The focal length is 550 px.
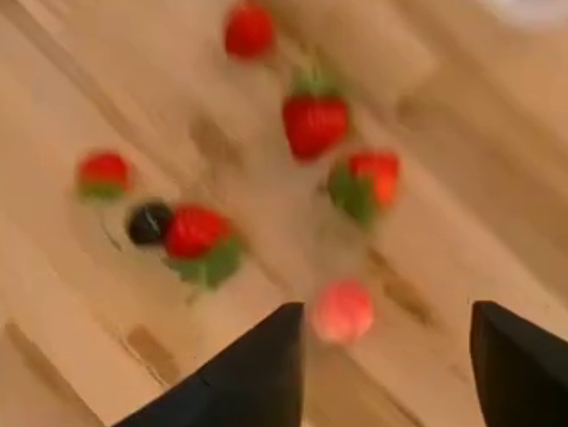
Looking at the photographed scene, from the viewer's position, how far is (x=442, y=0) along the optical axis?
26.4 centimetres

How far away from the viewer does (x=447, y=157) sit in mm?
262

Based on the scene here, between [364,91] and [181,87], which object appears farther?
[181,87]

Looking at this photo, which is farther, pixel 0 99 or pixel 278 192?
pixel 0 99

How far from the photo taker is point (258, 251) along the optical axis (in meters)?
0.289

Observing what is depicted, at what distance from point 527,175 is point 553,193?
0.58 inches

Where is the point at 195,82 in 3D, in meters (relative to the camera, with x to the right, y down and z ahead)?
(-0.046, -0.069, 0.300)

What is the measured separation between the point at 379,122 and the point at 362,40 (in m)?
0.042

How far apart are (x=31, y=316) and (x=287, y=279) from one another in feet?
0.503

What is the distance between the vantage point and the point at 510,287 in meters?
0.253

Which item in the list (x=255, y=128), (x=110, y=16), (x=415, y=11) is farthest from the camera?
(x=110, y=16)

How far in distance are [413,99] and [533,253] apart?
0.307 ft

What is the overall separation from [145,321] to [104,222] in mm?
59

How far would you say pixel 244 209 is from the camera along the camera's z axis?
29.2cm

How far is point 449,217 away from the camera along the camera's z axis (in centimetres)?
26.2

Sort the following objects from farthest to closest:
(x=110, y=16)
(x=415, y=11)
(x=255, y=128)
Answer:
(x=110, y=16), (x=255, y=128), (x=415, y=11)

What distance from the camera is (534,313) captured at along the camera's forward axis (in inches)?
9.84

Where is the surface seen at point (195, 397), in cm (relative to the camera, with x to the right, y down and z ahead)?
(-1.1, 2.2, 6.8)

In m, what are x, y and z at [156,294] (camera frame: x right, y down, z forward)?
(-0.068, 0.044, 0.306)

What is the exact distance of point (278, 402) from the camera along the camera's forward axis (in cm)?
7.9

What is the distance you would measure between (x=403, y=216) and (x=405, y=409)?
0.096m

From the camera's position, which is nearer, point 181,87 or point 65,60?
point 181,87

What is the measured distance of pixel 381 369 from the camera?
0.271 m
